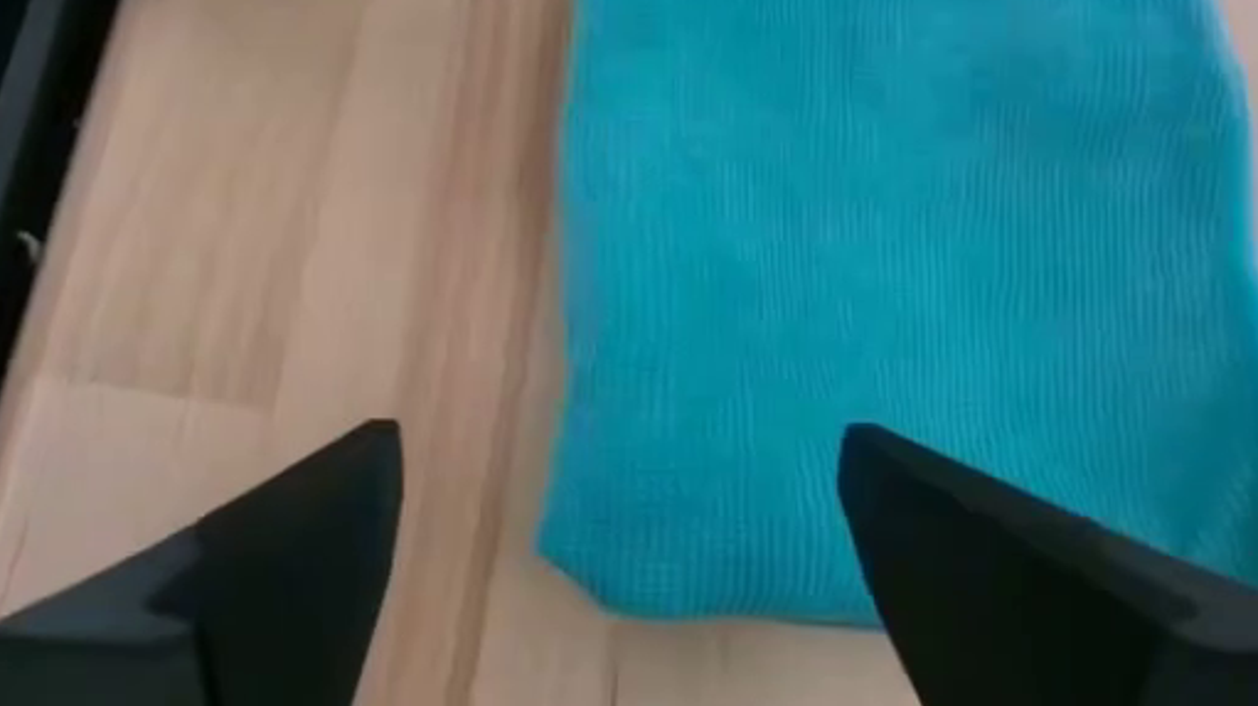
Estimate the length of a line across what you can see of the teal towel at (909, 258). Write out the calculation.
Actual size ~ 14.2 cm
Opposite edges: (567, 246), (1256, 271)
Apparent size = sqrt((1256 - 567)**2 + (271 - 246)**2) = 689 px
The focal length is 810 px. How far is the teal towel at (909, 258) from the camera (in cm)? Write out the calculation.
Distance from the camera = focal length * actual size / apparent size = 810 * 14.2 / 689 = 16.7 cm
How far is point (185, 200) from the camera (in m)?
0.16
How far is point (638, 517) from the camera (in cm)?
14.1
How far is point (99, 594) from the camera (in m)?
0.06
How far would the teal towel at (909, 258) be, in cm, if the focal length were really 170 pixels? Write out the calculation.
Distance from the camera = focal length * actual size / apparent size = 170 * 14.2 / 689 = 3.5 cm
